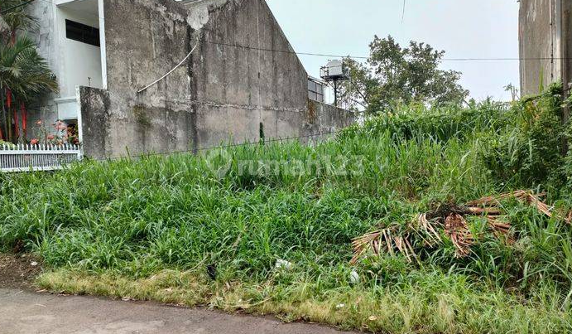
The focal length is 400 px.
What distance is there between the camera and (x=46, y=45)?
28.8 feet

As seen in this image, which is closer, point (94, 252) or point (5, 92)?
point (94, 252)

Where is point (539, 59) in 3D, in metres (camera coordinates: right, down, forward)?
(4.50, -1.91, 7.10)

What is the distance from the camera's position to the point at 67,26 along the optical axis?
9080 mm

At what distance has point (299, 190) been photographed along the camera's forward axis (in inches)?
187

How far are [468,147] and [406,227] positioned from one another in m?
1.96

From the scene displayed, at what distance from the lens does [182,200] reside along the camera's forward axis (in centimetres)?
463

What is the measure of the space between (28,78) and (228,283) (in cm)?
725

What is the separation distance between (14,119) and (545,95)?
389 inches

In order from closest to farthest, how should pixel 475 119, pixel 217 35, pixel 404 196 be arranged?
pixel 404 196
pixel 475 119
pixel 217 35

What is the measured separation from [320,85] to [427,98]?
5.76 meters

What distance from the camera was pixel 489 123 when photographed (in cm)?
568

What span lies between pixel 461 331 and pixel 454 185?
6.89 feet

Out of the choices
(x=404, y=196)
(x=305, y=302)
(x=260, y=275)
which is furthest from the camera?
(x=404, y=196)

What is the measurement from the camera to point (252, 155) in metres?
5.51

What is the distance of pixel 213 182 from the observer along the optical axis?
5.06m

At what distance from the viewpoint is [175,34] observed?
996cm

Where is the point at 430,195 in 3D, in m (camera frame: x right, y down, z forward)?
(1.48, 0.29, 4.12)

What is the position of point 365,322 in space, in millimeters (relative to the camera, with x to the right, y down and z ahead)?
(523, 1024, 2641)

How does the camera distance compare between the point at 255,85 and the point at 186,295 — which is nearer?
the point at 186,295

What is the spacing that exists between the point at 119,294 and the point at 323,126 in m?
14.3

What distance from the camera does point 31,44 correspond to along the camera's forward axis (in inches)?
339

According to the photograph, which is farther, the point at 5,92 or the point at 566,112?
the point at 5,92
